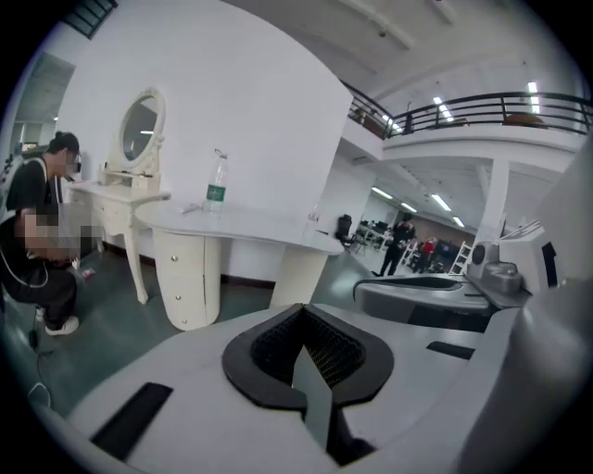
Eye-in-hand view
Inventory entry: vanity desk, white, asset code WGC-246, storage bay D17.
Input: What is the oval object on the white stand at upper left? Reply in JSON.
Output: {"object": "mirror"}
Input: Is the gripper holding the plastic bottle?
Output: No, it isn't
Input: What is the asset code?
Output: The asset code is WGC-246.
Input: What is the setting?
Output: Large indoor room with a railed upper level
Input: Camera-to-table at <242, 222> range?
Output: 0.73 metres
Input: Quick one: depth of the point at <177, 259>?
Output: 0.51 metres
